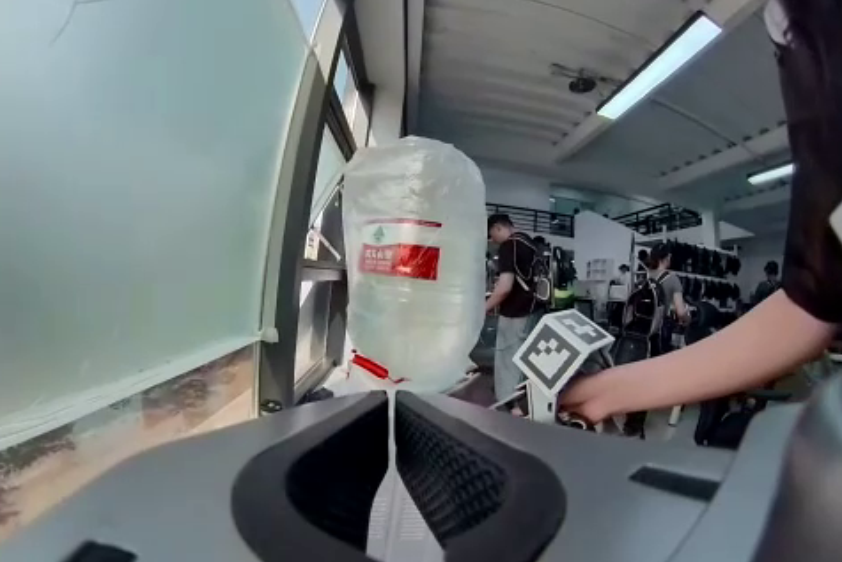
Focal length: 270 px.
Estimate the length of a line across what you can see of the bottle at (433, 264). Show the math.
Physical size ≈ 25.4 cm
Edge pixels: (348, 264), (483, 264)
Apparent size = 483 − 348 = 135 px
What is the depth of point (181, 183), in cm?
51.8
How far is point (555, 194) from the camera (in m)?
3.961
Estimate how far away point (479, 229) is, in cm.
49.0
